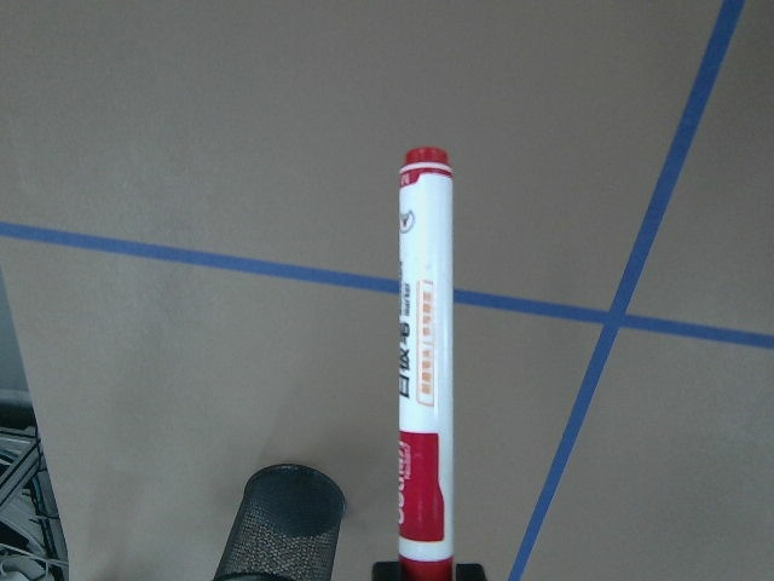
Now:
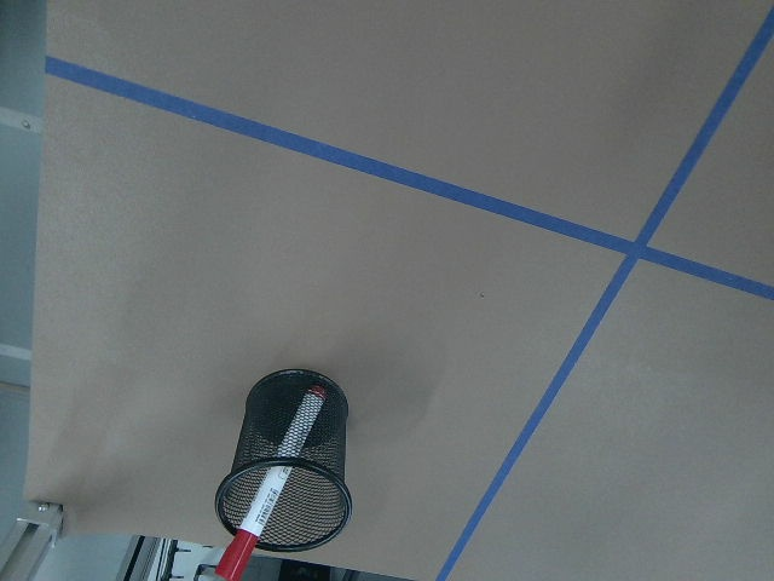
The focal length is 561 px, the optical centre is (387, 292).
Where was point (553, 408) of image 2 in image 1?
[562, 483]
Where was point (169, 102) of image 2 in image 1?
[103, 243]
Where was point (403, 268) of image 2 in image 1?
[363, 362]
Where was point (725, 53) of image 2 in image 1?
[667, 102]
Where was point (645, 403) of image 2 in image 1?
[669, 472]
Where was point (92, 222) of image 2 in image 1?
[66, 353]
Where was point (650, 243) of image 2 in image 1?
[628, 311]
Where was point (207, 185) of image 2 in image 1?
[156, 310]
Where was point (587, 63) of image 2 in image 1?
[504, 141]
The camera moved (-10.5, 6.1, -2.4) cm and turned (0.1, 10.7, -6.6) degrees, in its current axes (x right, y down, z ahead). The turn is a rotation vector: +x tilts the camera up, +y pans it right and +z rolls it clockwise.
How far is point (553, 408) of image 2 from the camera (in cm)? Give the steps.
Match in image 1: (562, 483)
Lens distortion: small
With the camera's turn undone = (562, 483) rotated by (-0.1, -10.7, 6.6) degrees = (430, 490)
Disparity in x = 430 - 553 = -123 px
Pixels from centre = 430 - 387 = 43 px
Depth = (focal length * move right - pixels from centre * move ahead) / disparity = (561 * (-10.5) - 43 * (-2.4)) / (-123) = (-5890.5 - (-103.2)) / (-123) = -5787.3 / (-123) = 47.1 cm
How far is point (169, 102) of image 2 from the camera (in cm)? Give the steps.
Match in image 1: (103, 243)
Lens distortion: small
With the camera's turn undone = (103, 243) rotated by (-0.1, -10.7, 6.6) degrees = (-35, 195)
Disparity in x = -35 - 169 = -204 px
Pixels from centre = -35 - 387 = -422 px
Depth = (focal length * move right - pixels from centre * move ahead) / disparity = (561 * (-10.5) - (-422) * (-2.4)) / (-204) = (-5890.5 - 1012.8) / (-204) = -6903.3 / (-204) = 33.8 cm
